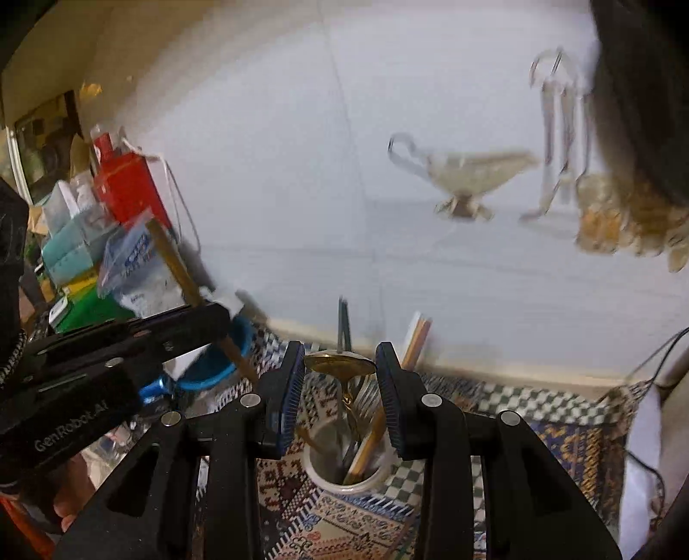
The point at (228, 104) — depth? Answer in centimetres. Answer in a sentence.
The z-distance from the camera to the point at (228, 104) is 23.9 cm.
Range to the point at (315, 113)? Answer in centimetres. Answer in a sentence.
Along the camera's viewing axis, the point at (315, 113) is 21.2 cm out.
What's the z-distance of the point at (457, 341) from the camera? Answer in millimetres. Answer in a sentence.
The camera is separated from the point at (457, 341) by 311 mm.
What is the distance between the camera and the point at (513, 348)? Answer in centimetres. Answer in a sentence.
From the lens, the point at (513, 348) is about 27.3 cm away.
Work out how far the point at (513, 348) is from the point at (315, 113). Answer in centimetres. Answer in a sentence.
The actual distance between the point at (513, 348) and the point at (315, 113) is close to 34.6 cm.
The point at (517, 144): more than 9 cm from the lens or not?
yes
